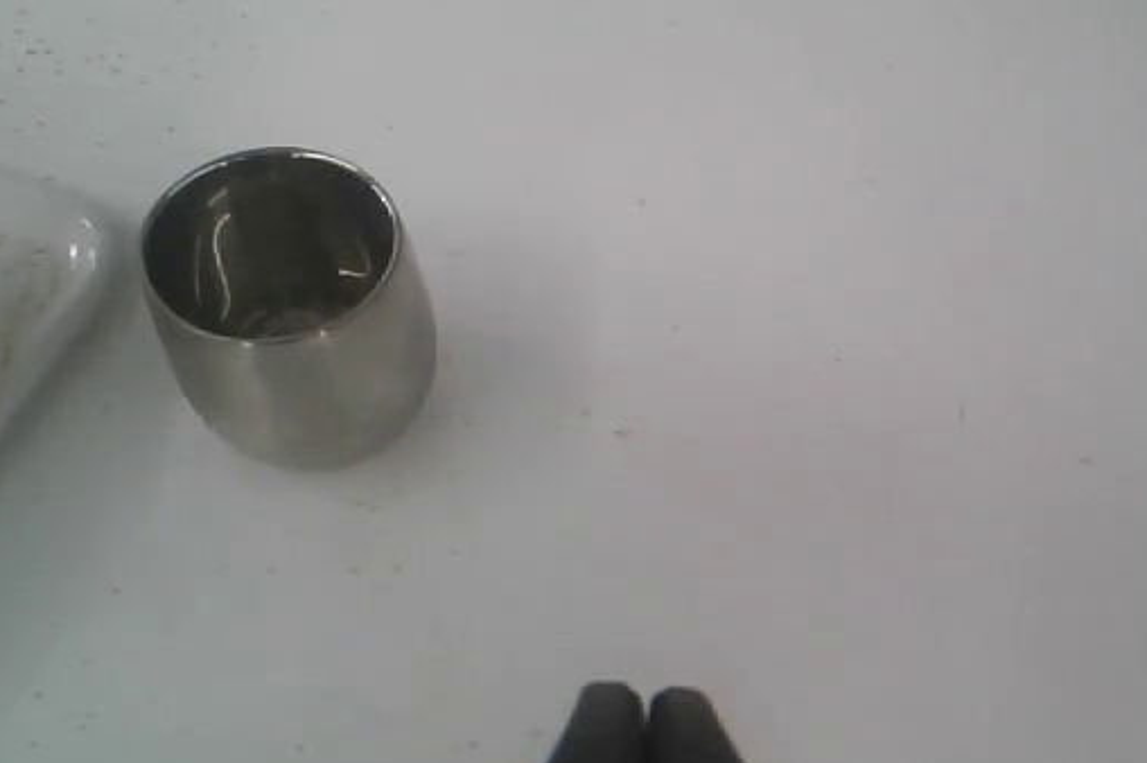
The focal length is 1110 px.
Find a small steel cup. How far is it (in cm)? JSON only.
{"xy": [290, 305], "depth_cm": 39.5}
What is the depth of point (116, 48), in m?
0.49
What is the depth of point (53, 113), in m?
0.47
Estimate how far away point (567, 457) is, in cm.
39.3
